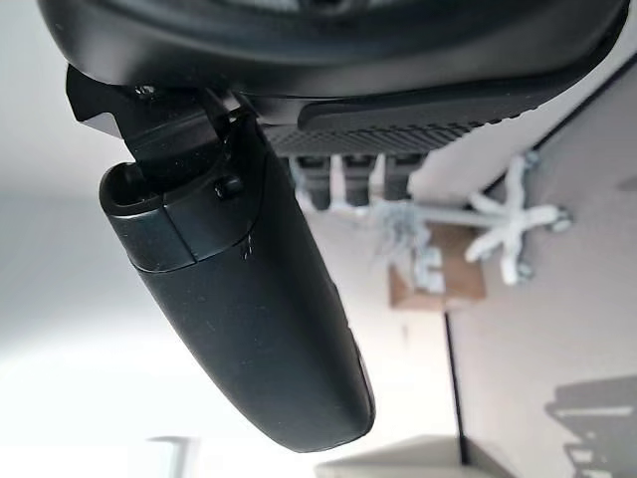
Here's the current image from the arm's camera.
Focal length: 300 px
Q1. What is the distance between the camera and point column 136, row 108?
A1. 6.1 centimeters

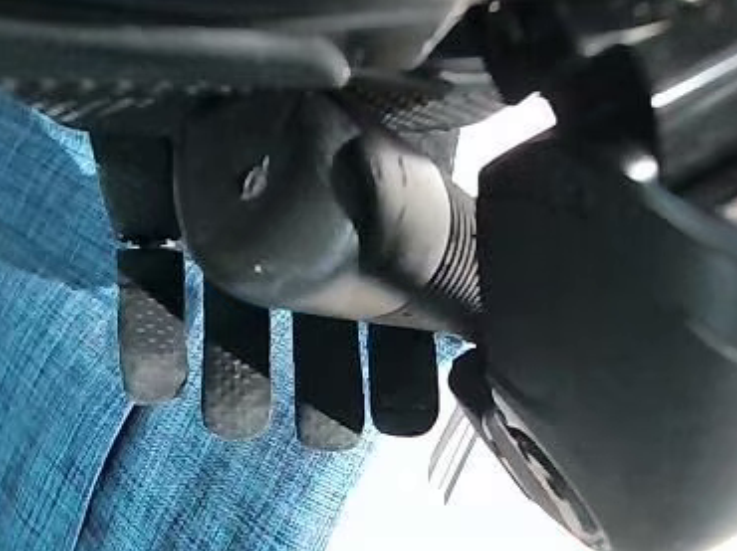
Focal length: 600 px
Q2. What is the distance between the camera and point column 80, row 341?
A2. 29.3 centimeters

